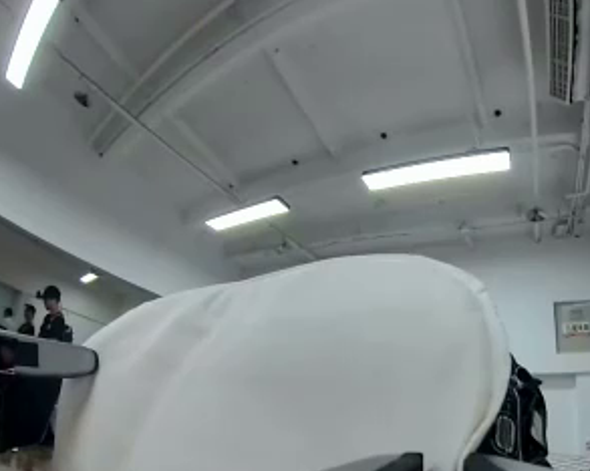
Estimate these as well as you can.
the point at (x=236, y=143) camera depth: 3.61 m
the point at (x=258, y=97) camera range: 3.02 m
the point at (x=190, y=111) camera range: 3.40 m
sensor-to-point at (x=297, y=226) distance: 4.37 m
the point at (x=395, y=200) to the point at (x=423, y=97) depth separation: 0.99 m
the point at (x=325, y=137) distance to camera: 3.04 m
